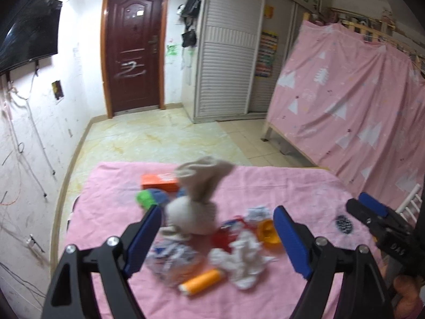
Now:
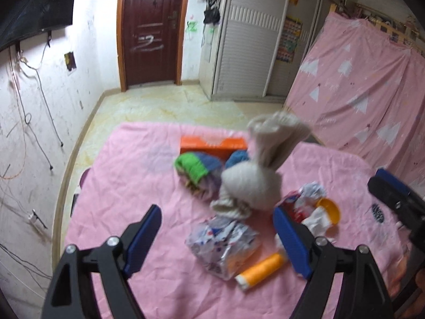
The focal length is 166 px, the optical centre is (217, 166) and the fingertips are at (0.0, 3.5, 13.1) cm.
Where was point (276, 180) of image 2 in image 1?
[207, 210]
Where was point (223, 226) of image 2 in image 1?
[167, 246]
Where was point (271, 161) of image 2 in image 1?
[201, 196]
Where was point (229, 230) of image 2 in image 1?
[171, 249]
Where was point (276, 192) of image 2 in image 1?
[206, 220]
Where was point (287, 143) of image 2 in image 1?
[214, 180]
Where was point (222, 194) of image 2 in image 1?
[167, 222]
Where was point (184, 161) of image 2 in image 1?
[141, 197]
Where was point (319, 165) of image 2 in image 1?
[273, 187]
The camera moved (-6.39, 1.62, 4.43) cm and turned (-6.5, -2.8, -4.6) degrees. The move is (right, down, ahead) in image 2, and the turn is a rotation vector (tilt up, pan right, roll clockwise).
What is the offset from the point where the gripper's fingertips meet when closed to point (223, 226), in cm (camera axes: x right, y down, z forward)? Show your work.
Same point in image 1: (167, 246)
Lens distortion: too large to triangulate
Depth ≈ 14.3 cm
Right of the camera ≈ 0.6 cm
Down from the camera ≈ 5.4 cm
From the fingertips = (right, down, depth) - fingertips = (0.6, 5.4, 14.3) - (0.0, 3.5, 13.1) = (0.6, 1.9, 1.2) cm
If I closed now, would that point be between the fingertips? no
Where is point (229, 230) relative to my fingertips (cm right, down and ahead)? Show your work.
Same point in image 1: (171, 249)
Lens distortion: too large to triangulate
Depth ≈ 14.2 cm
Right of the camera ≈ 1.1 cm
Down from the camera ≈ 5.8 cm
From the fingertips = (right, down, depth) - fingertips = (1.1, 5.8, 14.2) - (0.0, 3.5, 13.1) = (1.1, 2.3, 1.1) cm
If I closed now, would that point be between the fingertips? no
